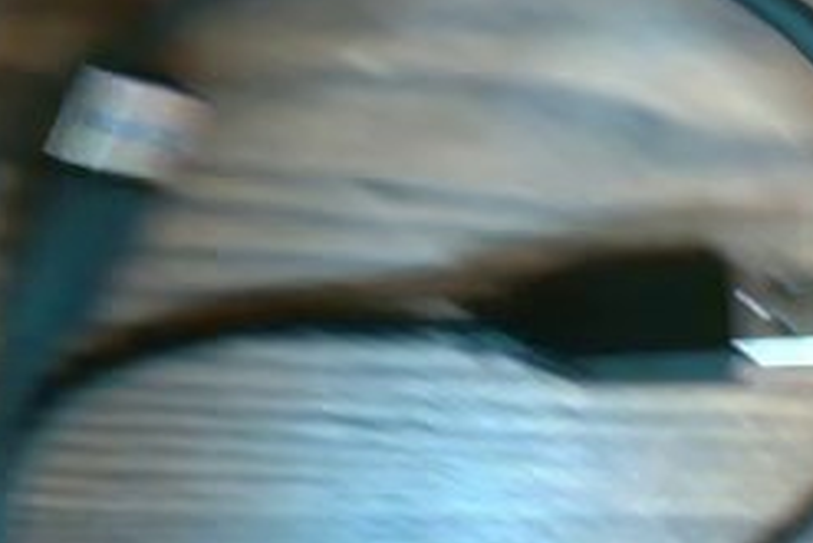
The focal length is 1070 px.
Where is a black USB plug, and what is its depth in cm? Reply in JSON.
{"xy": [636, 314], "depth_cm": 14.8}
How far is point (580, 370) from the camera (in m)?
0.15
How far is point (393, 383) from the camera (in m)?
0.15
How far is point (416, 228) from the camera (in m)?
0.14
